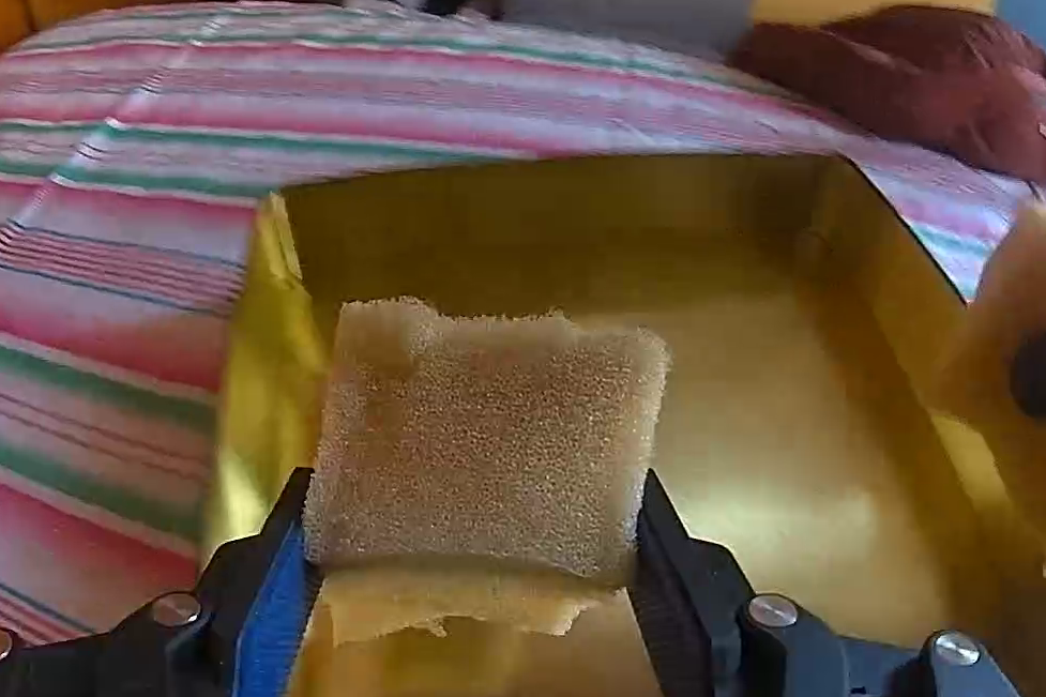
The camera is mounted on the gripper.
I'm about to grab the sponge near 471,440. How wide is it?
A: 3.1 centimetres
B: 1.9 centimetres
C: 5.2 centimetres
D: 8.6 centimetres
C: 5.2 centimetres
